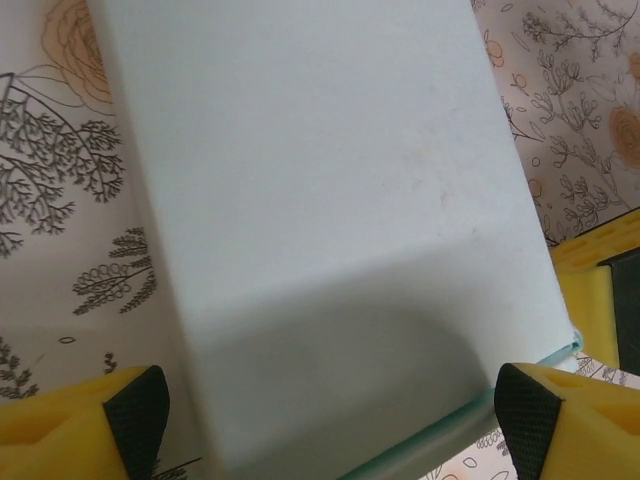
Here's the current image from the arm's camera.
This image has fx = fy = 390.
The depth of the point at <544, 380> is 7.8 centimetres.
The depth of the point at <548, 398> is 7.3 centimetres.
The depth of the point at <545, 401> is 7.3 centimetres.
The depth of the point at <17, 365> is 9.1 centimetres.
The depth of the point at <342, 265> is 8.8 centimetres.
